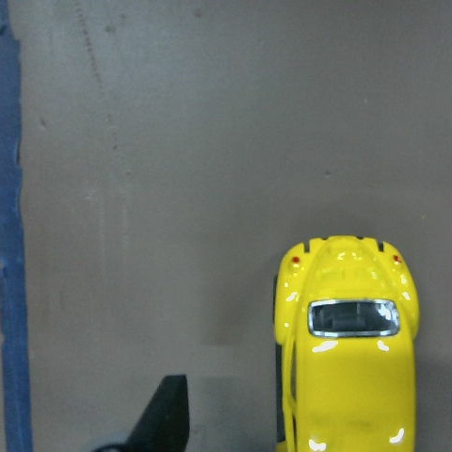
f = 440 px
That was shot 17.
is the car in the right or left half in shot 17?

right

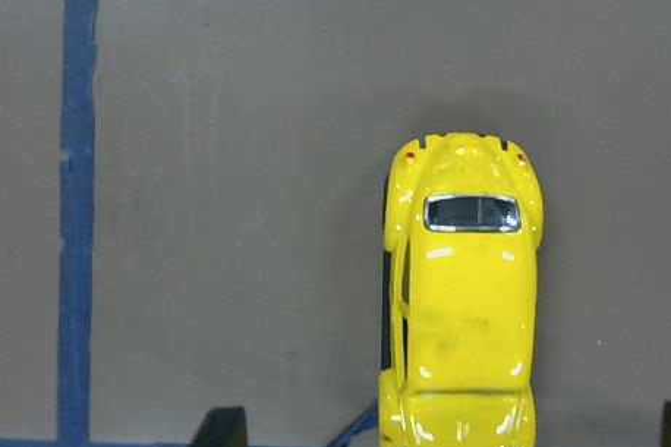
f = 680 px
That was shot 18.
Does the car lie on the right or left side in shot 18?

right

